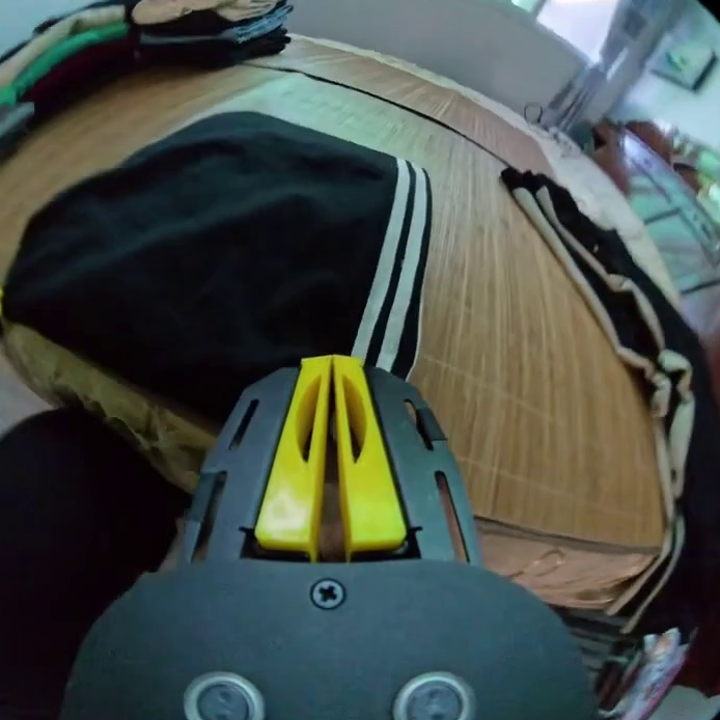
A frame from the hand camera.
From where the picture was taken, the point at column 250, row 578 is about 4.3 cm away.
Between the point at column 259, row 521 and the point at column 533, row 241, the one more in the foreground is the point at column 259, row 521.
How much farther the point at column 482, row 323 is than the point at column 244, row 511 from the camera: 21.2 cm.
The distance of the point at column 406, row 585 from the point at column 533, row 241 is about 51.6 cm.
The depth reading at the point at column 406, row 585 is 4.4 cm.
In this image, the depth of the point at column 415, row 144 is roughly 43.7 cm.
